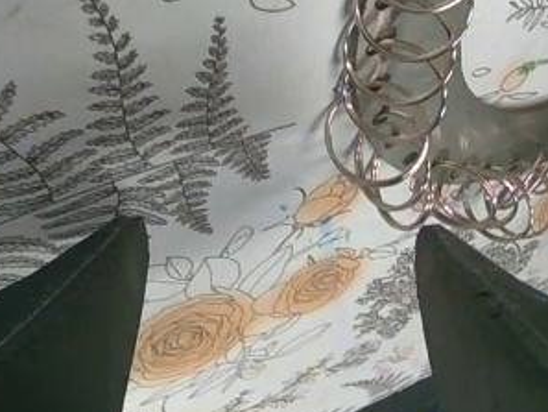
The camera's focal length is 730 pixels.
Comparing how far the spot at pixel [146, 23] and the spot at pixel [257, 121] are from the camera, the farther is the spot at pixel [257, 121].
Between the spot at pixel [408, 244] and the spot at pixel [96, 204], the lens is nearest to the spot at pixel [96, 204].
Of the spot at pixel [495, 222] and the spot at pixel [6, 2], the more distant from the viewpoint is the spot at pixel [495, 222].
